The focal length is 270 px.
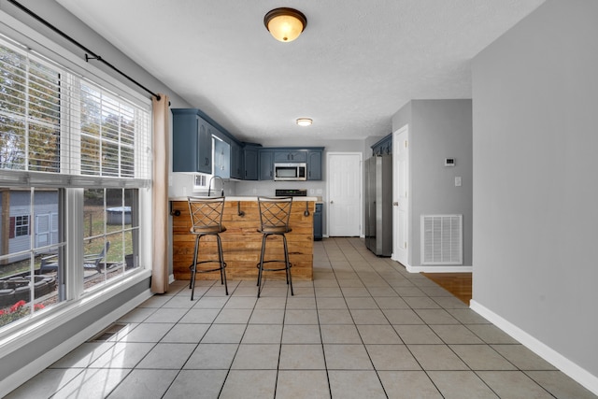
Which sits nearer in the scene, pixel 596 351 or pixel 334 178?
pixel 596 351

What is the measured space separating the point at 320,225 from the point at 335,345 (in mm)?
4259

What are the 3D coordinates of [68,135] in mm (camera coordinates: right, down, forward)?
(-1594, -440, 1890)

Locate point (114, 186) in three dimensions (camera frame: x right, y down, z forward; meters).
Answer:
(-1.59, -0.11, 2.35)

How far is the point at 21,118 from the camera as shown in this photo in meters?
1.56

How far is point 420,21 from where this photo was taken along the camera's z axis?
2.01 m

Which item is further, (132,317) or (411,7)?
(132,317)

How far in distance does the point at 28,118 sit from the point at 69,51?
0.60m

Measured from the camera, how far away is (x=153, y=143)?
2869mm

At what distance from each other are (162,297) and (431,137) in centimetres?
375

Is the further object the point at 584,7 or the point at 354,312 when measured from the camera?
the point at 354,312

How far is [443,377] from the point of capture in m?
1.60

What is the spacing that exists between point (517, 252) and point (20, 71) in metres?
3.46

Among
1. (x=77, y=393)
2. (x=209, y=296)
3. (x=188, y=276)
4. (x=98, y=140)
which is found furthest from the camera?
(x=188, y=276)

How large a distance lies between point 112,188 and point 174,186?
1.15 m

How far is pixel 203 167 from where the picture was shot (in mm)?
3703

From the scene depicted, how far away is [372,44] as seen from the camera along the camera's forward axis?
7.57 ft

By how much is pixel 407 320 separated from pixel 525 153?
1566 mm

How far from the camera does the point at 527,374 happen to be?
64.2 inches

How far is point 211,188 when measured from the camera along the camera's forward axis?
16.1ft

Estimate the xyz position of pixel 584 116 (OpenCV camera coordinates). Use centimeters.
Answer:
(161, -47, 154)

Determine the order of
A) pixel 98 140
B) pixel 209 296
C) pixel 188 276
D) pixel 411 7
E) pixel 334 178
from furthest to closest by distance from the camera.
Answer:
pixel 334 178 > pixel 188 276 > pixel 209 296 > pixel 98 140 > pixel 411 7

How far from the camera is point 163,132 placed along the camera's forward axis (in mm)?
2867
